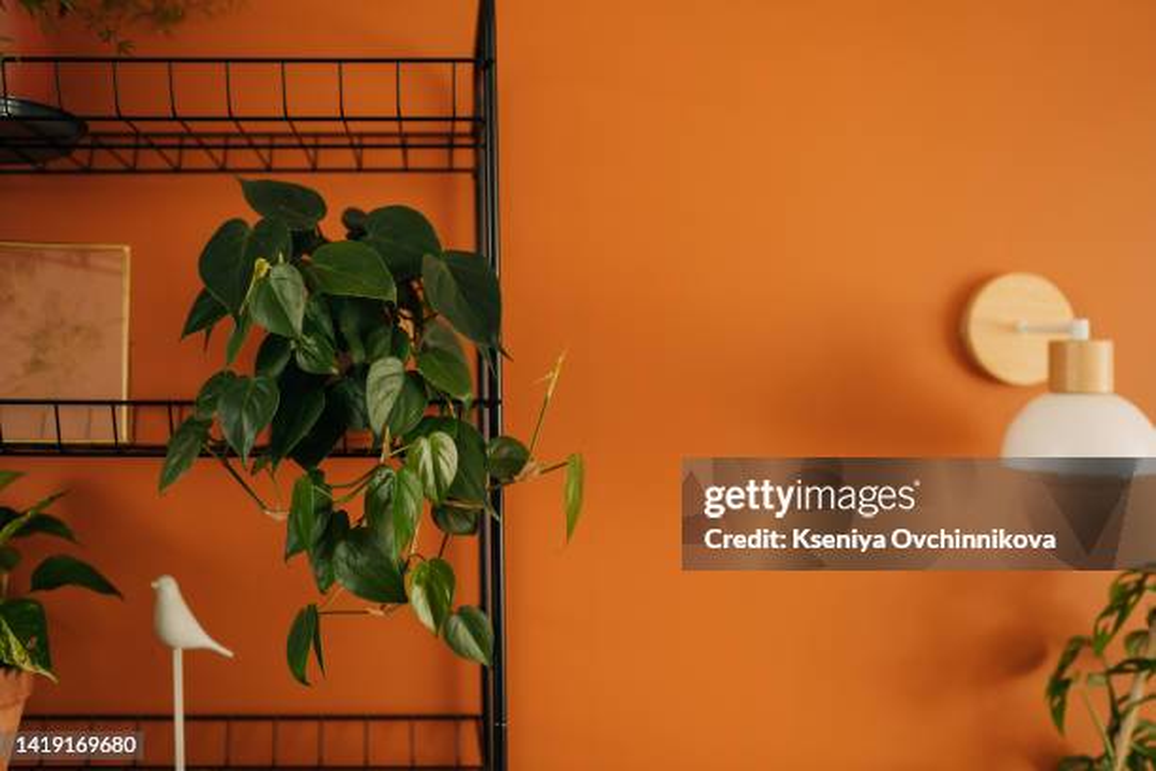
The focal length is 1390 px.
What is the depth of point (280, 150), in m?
1.456
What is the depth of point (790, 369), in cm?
148.8
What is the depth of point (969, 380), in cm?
150.0
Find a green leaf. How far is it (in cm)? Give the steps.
Position in the image: (227, 265)
Edge pixels: (229, 220), (229, 310)
Apparent size = 310 − 220 = 90 px
Physical size ≈ 7.3 cm
Depth = focal length × physical size / apparent size = 1390 × 7.3 / 90 = 112.7 cm
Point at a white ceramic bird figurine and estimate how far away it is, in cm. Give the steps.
Position in the image: (180, 620)
Edge pixels: (153, 582), (225, 656)
Apparent size = √((225 − 153)² + (656 − 582)²) = 103 px
Physical size ≈ 9.4 cm
Depth = focal length × physical size / apparent size = 1390 × 9.4 / 103 = 126.9 cm
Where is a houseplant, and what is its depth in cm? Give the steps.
Position in the image: (369, 384)
Edge pixels: (286, 184), (456, 652)
Apparent size = √((456 − 286)² + (652 − 184)²) = 498 px
Physical size ≈ 41.7 cm
Depth = focal length × physical size / apparent size = 1390 × 41.7 / 498 = 116.4 cm
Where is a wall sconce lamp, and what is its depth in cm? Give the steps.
Position in the image: (1058, 359)
Edge pixels: (985, 284), (1115, 456)
Apparent size = √((1115 − 985)² + (456 − 284)²) = 216 px
Physical size ≈ 20.9 cm
Depth = focal length × physical size / apparent size = 1390 × 20.9 / 216 = 134.5 cm
